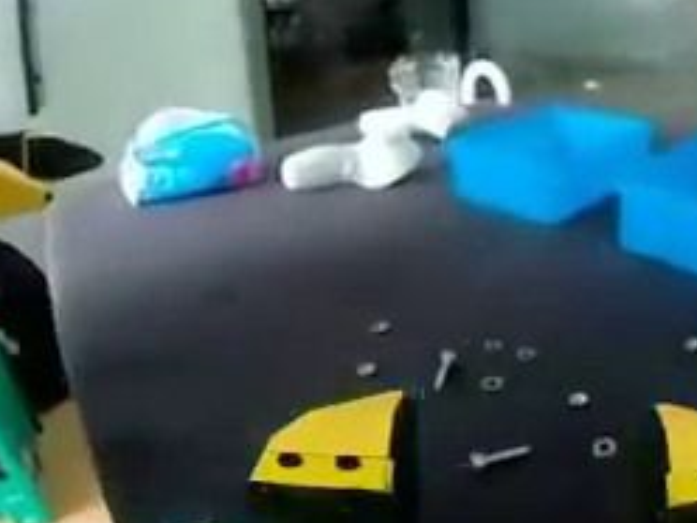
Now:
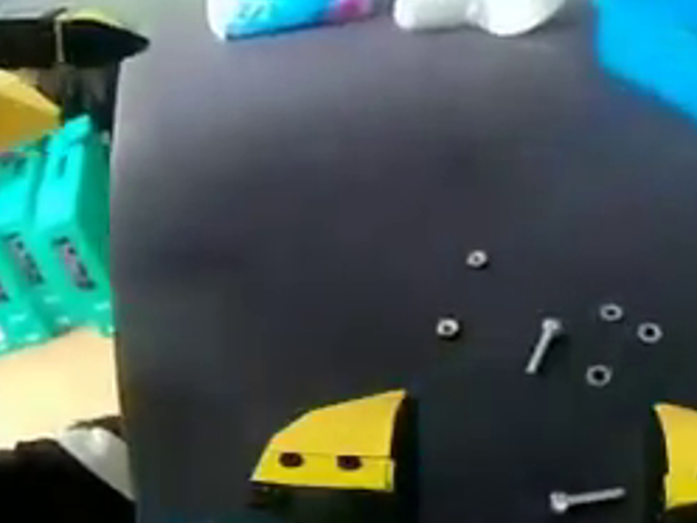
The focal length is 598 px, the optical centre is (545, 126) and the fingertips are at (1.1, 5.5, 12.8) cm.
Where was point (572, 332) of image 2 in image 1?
[464, 362]
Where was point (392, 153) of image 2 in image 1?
[297, 270]
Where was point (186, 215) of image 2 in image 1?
[129, 321]
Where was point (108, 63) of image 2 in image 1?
[63, 179]
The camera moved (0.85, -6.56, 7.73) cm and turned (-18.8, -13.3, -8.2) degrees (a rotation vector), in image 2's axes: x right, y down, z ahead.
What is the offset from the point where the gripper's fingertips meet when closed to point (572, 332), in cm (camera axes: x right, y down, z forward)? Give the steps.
Same point in image 1: (464, 362)
Lens distortion: large, but it mostly cancels out here
With the camera's turn undone = (464, 362) rotated by (18.8, 13.3, 8.2) degrees = (588, 150)
Parallax in y = 150 - 332 = -182 px
Pixels from centre = 150 - 126 = 24 px
Depth = (focal length * move down - pixels from centre * move ahead) / parallax = (598 * (-6.56) - 24 * 7.73) / (-182) = (-3922.88 - 185.52) / (-182) = -4108.4 / (-182) = 22.6 cm
Right of the camera ≈ 1.1 cm
Down from the camera ≈ 8.1 cm
From the fingertips = (right, down, depth) - fingertips = (1.1, 8.1, 22.6) - (1.1, 5.5, 12.8) = (0.0, 2.6, 9.8) cm
Between the fingers? no
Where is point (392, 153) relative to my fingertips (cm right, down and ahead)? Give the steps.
Same point in image 1: (297, 270)
Lens distortion: too large to triangulate
Estimated depth ≈ 33.4 cm
Right of the camera ≈ -8.8 cm
Down from the camera ≈ 1.5 cm
From the fingertips = (right, down, depth) - fingertips = (-8.8, 1.5, 33.4) - (1.1, 5.5, 12.8) = (-9.9, -4.0, 20.6) cm
Between the fingers? no
